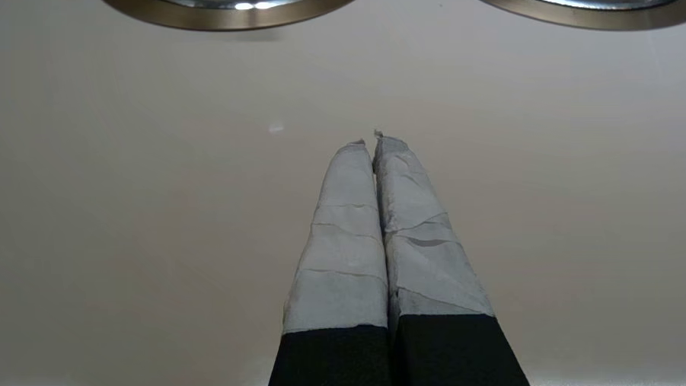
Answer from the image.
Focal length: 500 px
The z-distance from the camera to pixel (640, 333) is 25.4 centimetres.
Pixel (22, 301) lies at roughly 25.2 centimetres from the camera.
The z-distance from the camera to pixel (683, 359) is 24.7 centimetres.
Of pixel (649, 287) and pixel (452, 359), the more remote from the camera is pixel (649, 287).
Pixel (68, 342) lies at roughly 24.0 centimetres from the camera.
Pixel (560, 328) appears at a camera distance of 25.4 centimetres.
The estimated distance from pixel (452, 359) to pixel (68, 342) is 22.7 centimetres.
